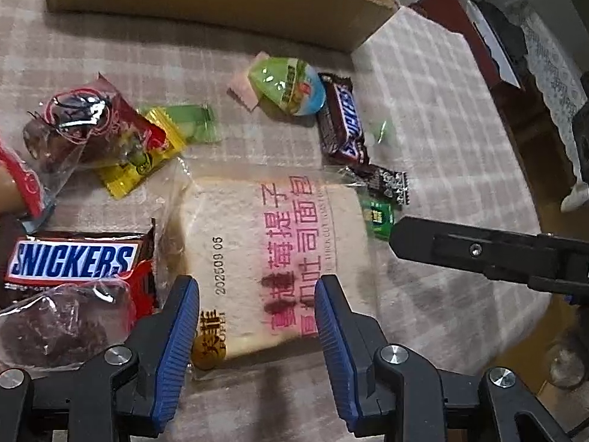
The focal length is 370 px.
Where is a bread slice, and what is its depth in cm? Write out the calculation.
Location: (257, 244)
Opposite edges: (248, 178), (292, 339)
Size in pixels = √((292 − 248)² + (339 − 178)²) = 167 px
Actual size ≈ 7.3 cm
Depth = focal length × actual size ÷ size in pixels = 370 × 7.3 ÷ 167 = 16.2 cm
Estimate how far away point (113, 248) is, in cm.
14.2
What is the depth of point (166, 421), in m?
0.069
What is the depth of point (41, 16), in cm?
18.2
